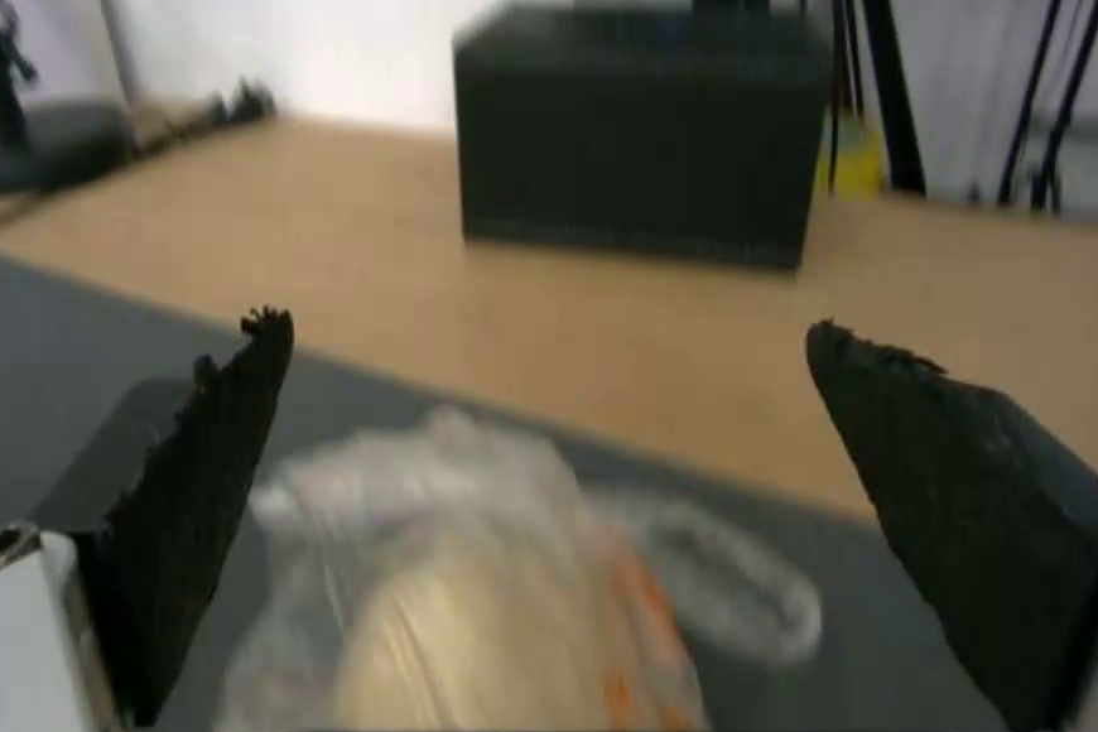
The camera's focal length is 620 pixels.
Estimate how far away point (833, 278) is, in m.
0.315
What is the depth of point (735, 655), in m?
0.172
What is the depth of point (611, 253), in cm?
34.6
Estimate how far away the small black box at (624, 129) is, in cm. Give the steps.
Real size ≈ 19.1 cm
Edges: (457, 118), (820, 143)
Size in the image = sqrt((820 - 457)^2 + (143 - 118)^2) = 364 px
Distance = focal length * real size / size in the image = 620 * 19.1 / 364 = 32.5 cm
